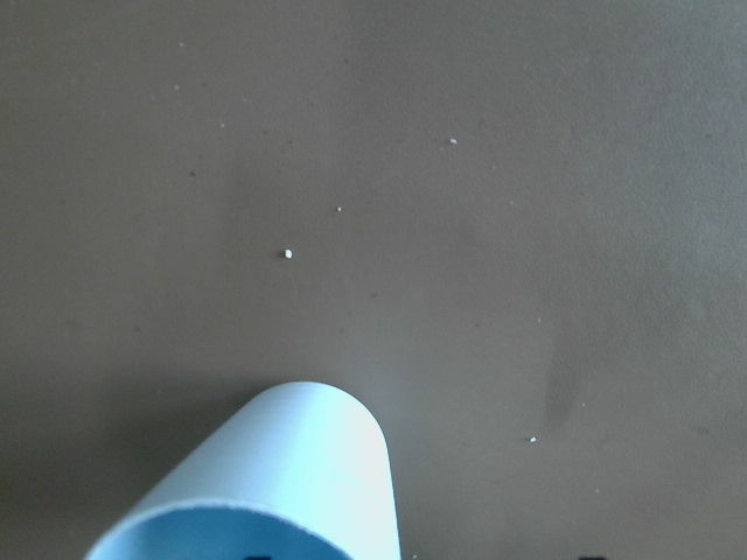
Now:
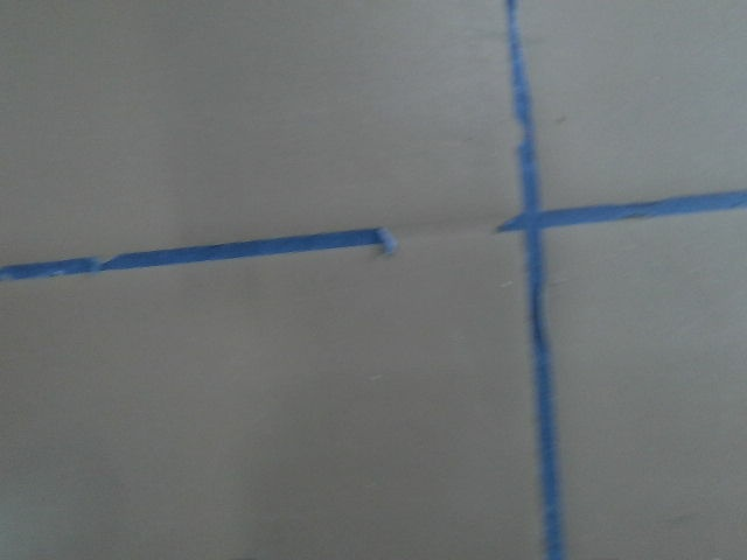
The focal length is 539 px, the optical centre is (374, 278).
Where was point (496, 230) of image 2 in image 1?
out of view
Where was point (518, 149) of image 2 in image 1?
out of view
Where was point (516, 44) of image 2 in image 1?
out of view
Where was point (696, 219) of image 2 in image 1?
out of view
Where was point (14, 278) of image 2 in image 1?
out of view
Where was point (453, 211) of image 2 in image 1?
out of view
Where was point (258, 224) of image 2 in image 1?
out of view
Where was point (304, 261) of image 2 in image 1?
out of view
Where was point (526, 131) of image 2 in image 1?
out of view
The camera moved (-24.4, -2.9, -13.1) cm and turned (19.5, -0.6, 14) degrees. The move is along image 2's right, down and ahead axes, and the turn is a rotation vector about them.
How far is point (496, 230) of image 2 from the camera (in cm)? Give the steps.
In image 1: out of view, so can't triangulate
Depth by eye ≈ 32.5 cm
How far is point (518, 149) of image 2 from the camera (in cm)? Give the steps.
In image 1: out of view, so can't triangulate
Depth by eye ≈ 32.8 cm
